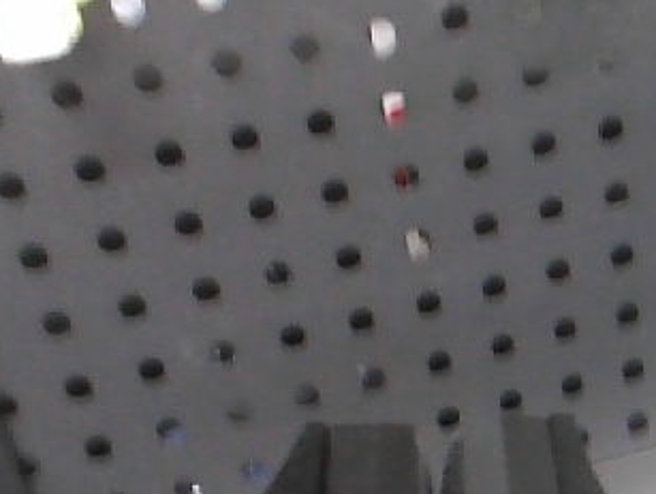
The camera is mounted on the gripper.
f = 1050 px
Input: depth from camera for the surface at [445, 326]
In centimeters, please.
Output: I'd say 25.4 centimeters.
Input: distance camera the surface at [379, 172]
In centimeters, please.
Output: It's about 23.5 centimeters away.
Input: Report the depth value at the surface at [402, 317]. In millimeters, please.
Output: It's roughly 251 millimeters from the lens.
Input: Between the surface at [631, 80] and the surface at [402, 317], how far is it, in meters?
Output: 0.077 meters or so.
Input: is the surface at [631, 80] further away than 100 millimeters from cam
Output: Yes
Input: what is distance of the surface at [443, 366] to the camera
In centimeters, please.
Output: 26.0 centimeters.
